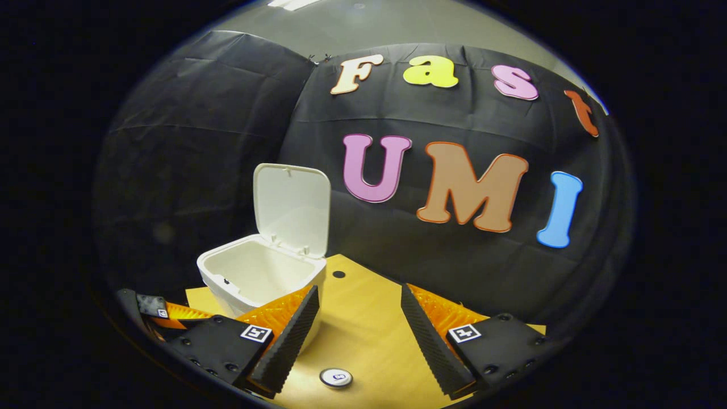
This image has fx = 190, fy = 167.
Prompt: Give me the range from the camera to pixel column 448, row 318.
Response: 9 centimeters

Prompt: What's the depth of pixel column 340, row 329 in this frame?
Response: 42 centimeters

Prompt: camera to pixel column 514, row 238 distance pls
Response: 44 centimeters

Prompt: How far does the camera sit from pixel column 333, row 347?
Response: 35 centimeters

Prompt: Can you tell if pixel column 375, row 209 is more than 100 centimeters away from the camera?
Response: no

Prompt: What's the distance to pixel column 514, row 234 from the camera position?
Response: 44 centimeters

